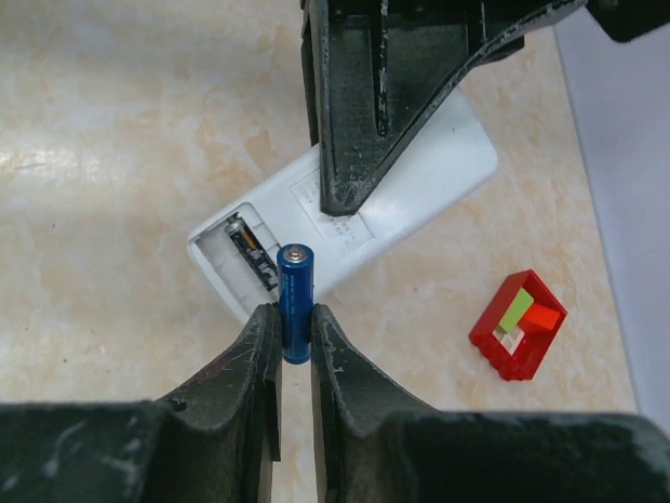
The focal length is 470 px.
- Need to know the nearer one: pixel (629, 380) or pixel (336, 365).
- Pixel (336, 365)
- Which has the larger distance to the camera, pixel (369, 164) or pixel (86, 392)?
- Pixel (86, 392)
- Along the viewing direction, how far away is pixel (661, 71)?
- 59.4 centimeters
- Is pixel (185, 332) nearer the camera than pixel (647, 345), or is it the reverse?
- Pixel (185, 332)
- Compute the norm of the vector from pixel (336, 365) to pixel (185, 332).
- 28.7 centimeters
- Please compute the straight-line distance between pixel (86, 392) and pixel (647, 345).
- 62.2 centimeters
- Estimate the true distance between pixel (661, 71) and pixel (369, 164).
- 59.6 centimeters
